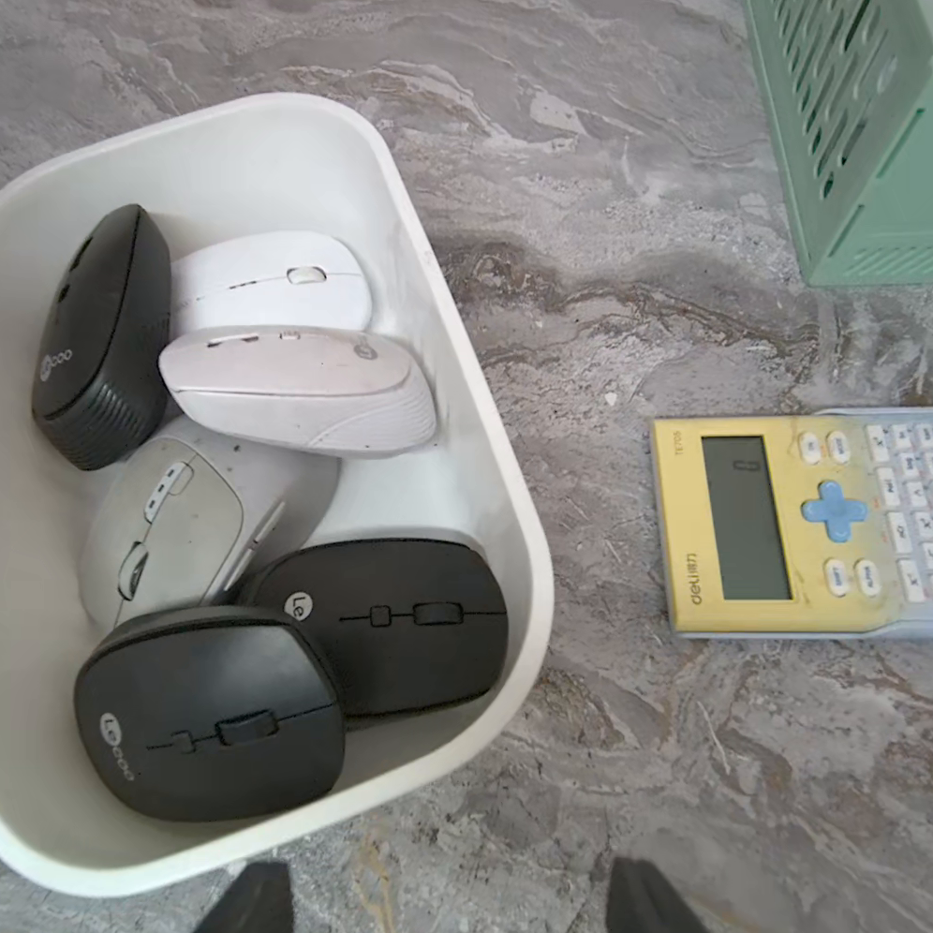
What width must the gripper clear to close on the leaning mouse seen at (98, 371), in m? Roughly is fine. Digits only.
0.05
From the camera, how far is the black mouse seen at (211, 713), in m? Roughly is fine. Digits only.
0.18
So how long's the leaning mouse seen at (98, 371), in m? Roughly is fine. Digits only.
0.10
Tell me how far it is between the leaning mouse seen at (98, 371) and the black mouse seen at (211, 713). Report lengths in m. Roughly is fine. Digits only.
0.12
